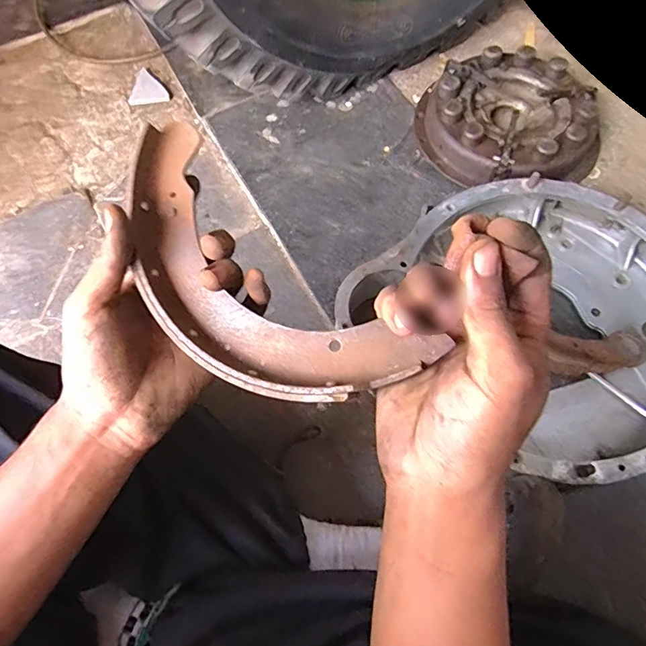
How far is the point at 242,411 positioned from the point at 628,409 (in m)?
0.42

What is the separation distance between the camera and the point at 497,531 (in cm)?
22.9

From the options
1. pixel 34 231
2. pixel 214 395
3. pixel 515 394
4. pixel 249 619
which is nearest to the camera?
pixel 515 394

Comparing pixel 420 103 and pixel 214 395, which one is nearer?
pixel 214 395

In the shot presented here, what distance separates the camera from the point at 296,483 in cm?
55.0

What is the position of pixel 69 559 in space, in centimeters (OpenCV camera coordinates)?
(-16.1, 15.1, 30.7)

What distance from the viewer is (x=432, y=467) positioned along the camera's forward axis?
23.2 cm

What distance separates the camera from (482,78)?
0.70 m

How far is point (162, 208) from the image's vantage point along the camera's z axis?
1.022 feet

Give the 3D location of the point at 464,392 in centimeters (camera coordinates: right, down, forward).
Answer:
(6.4, 3.1, 21.7)

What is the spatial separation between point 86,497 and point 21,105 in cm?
76.8

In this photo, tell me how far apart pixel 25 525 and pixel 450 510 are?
24.1 centimetres

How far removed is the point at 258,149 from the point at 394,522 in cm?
60.6

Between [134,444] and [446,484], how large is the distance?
0.609 feet

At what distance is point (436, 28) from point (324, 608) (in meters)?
0.74

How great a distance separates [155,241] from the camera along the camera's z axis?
311 millimetres

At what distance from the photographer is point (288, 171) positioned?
0.70 metres

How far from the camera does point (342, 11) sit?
2.021ft

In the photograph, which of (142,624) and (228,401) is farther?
(228,401)

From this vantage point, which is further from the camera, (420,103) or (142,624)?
(420,103)

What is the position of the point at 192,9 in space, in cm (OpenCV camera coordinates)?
(-13.9, -33.5, 51.6)

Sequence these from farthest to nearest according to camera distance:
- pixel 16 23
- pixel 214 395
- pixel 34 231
pixel 16 23, pixel 34 231, pixel 214 395

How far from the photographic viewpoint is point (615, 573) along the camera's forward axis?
0.48 meters
